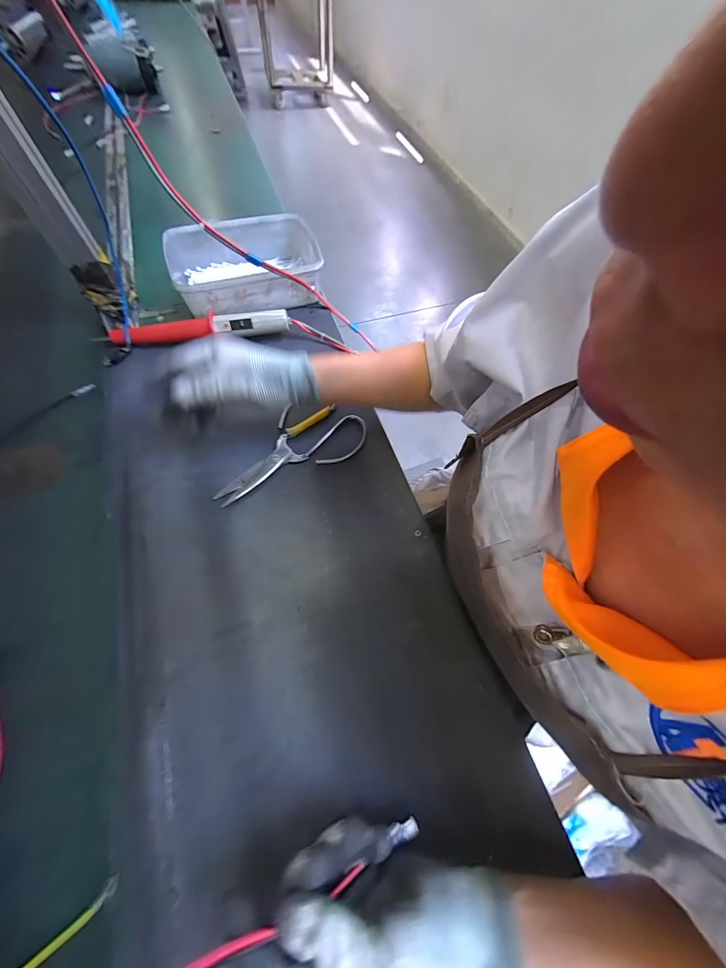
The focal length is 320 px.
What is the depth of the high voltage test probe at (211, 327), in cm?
46.4
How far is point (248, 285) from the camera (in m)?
0.482
